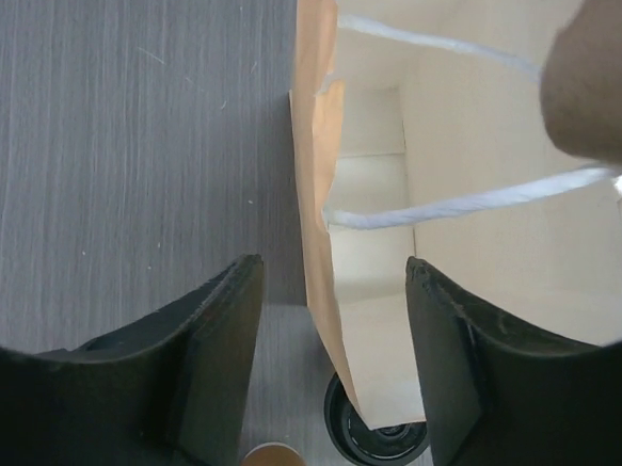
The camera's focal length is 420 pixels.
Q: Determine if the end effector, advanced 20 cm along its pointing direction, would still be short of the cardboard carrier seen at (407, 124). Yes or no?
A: Yes.
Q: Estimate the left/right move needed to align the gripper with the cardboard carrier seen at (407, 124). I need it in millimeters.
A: 69 to the right
